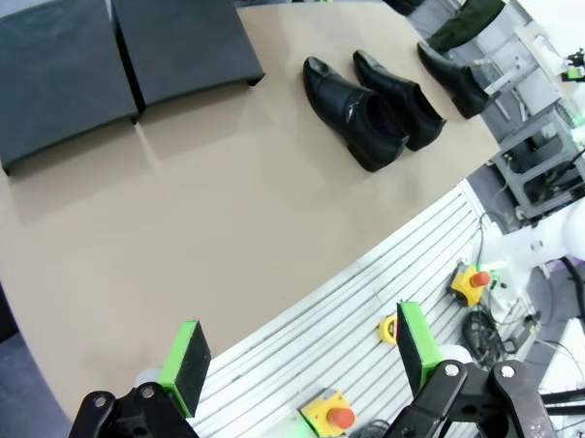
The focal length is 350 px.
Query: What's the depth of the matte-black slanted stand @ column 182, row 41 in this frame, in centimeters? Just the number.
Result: 49.4
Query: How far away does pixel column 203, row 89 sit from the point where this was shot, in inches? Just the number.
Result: 20.1
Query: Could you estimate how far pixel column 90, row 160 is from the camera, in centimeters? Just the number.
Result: 45.9
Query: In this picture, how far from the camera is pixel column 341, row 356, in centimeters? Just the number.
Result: 66.4
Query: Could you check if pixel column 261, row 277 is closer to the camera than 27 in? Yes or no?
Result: Yes
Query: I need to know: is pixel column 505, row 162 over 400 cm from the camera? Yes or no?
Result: No
